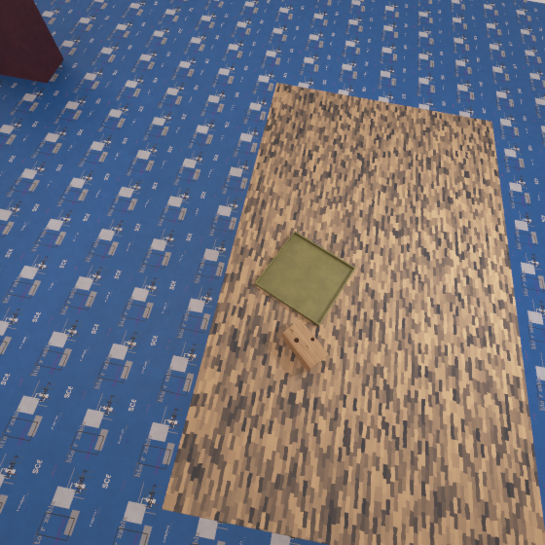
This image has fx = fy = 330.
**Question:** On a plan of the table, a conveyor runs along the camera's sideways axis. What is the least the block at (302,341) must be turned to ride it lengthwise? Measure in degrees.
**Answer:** 53

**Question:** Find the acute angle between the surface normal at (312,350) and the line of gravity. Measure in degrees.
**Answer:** 1

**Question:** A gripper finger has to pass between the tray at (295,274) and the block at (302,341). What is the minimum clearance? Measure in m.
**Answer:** 0.034

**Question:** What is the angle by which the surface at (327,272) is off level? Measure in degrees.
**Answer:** 0

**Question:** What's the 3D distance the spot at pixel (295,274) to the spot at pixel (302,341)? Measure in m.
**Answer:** 0.280

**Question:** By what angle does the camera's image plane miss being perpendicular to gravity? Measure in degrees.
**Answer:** 24

